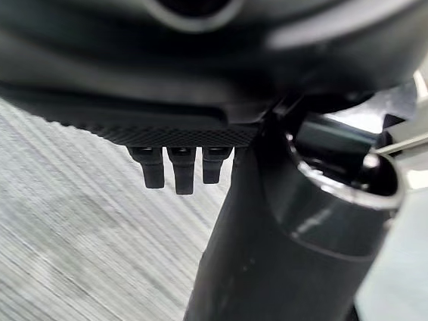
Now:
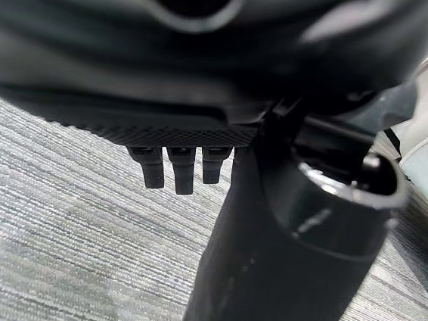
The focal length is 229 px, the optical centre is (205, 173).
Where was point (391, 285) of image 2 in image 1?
hidden
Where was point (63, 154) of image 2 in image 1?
hidden
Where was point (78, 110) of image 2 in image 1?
on the gripper
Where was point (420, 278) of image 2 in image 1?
hidden
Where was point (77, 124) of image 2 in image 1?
on the gripper
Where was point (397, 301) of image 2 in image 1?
hidden
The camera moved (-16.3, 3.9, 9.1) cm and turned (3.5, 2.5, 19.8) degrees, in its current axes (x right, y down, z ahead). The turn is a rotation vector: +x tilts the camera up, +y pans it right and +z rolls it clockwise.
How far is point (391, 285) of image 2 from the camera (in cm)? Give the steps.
In image 1: hidden, so can't triangulate
Depth by eye ≈ 41.0 cm
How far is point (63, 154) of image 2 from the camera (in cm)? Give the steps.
In image 1: hidden, so can't triangulate
Depth by eye ≈ 25.5 cm
